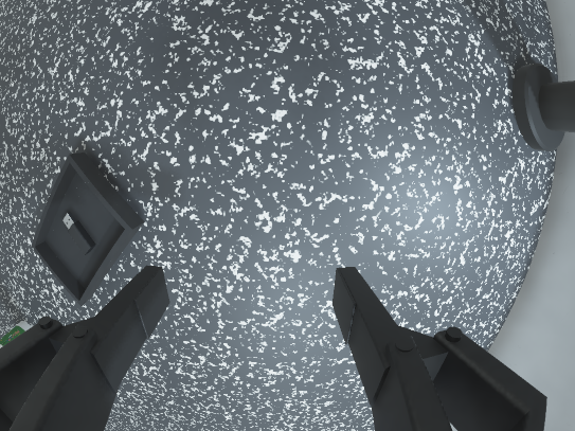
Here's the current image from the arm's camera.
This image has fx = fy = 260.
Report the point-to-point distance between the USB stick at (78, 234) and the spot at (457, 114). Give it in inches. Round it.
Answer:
13 in.
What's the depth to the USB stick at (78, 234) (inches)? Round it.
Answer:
7 in.
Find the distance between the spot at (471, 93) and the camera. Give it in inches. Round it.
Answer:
6 in.
